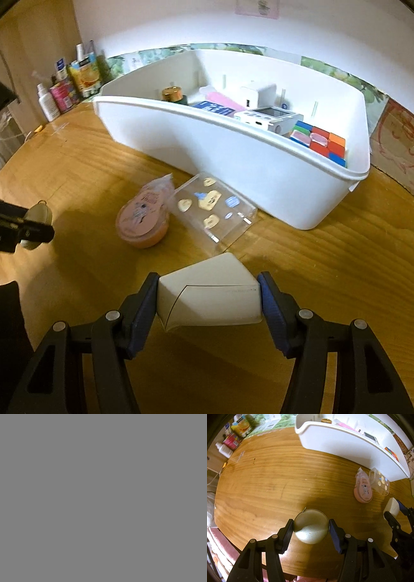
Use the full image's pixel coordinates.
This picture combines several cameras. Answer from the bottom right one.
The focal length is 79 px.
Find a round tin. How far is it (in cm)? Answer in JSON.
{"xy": [311, 528], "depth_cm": 10.1}
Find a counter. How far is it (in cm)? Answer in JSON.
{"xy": [271, 481], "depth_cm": 15.7}
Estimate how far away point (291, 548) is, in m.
0.141
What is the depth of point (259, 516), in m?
0.150
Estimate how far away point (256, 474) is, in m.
0.161
